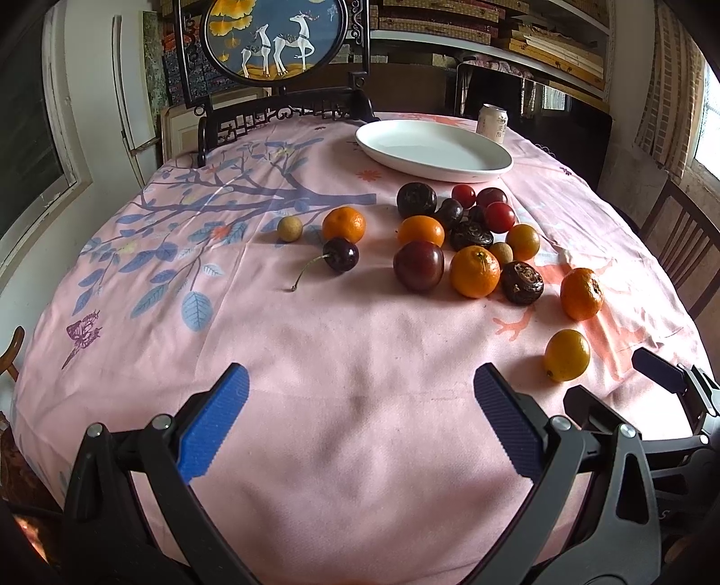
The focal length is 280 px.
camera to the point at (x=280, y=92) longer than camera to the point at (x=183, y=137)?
No.
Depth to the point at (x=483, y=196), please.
10.9 inches.
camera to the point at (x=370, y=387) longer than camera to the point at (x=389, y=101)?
No.
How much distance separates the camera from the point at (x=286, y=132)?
20.8 inches.
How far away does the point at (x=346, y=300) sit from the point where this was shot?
8.1 inches.
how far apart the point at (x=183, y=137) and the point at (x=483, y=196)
59.2 inches.
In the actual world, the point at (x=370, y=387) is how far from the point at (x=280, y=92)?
22.9 inches.
